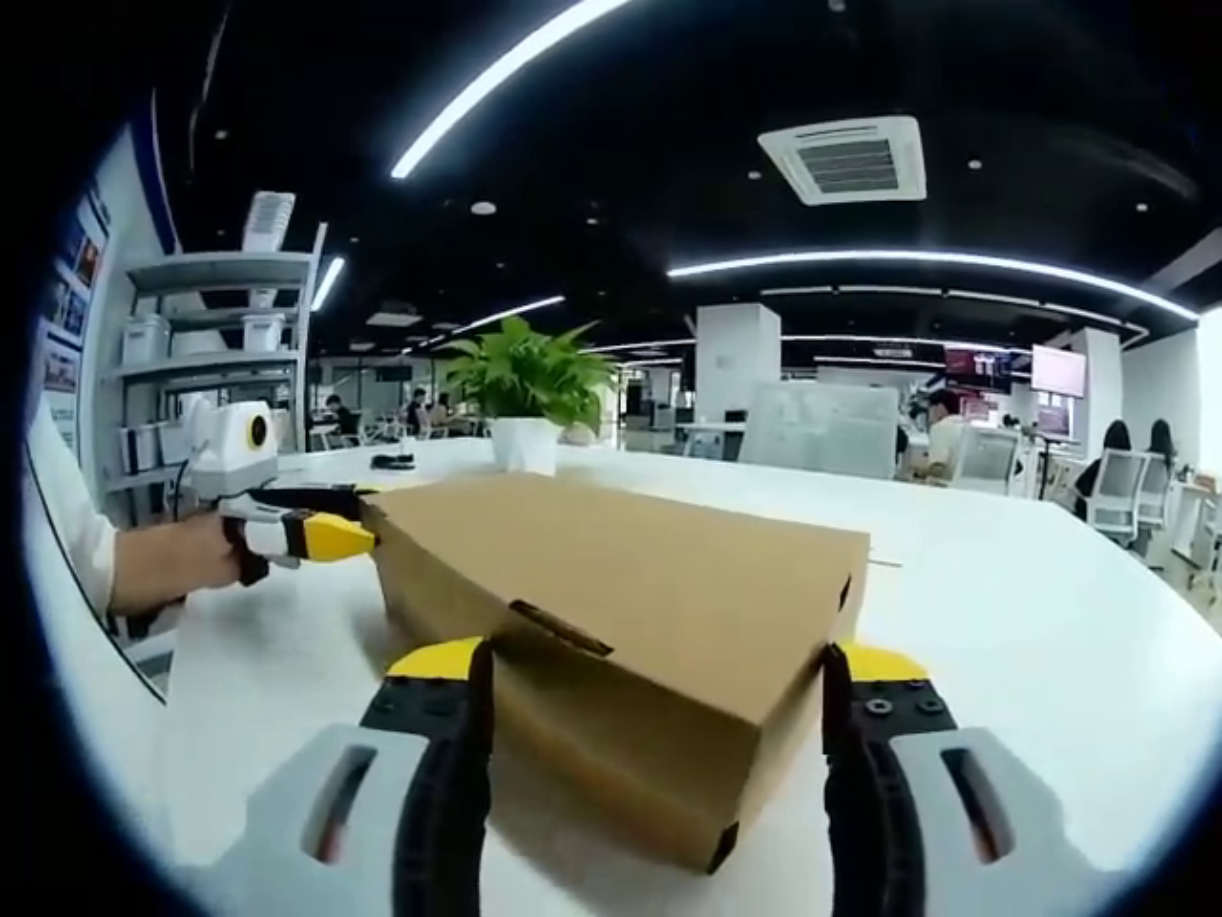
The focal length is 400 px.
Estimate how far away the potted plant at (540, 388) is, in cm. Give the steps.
Physical size ≈ 26.8 cm
Edges: (485, 416), (603, 357)
Apparent size = sqrt((603 - 485)^2 + (416 - 357)^2) = 132 px
Distance from the camera = focal length * physical size / apparent size = 400 * 26.8 / 132 = 81.2 cm
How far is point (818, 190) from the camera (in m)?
2.092
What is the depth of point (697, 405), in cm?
536.4
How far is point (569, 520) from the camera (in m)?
0.194
